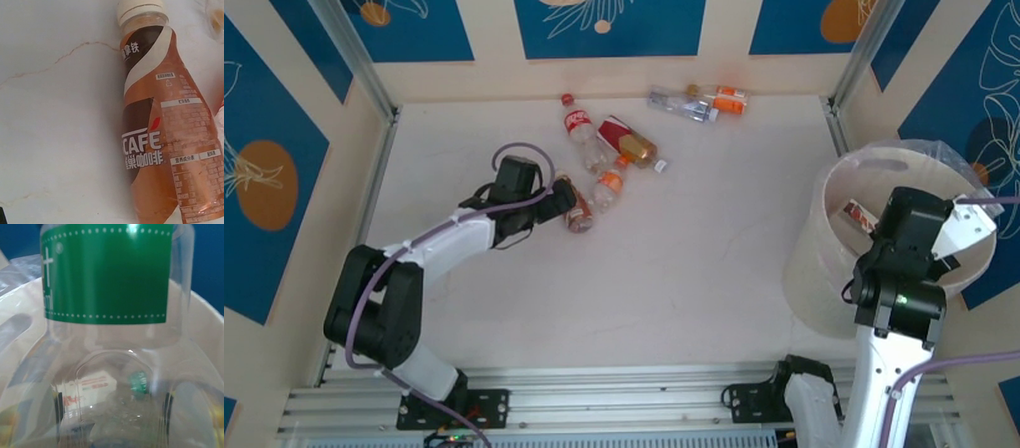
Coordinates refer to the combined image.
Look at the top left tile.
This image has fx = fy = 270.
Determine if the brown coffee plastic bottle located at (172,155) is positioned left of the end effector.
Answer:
No.
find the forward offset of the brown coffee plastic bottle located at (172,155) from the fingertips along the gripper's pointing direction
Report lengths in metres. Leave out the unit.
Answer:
0.047
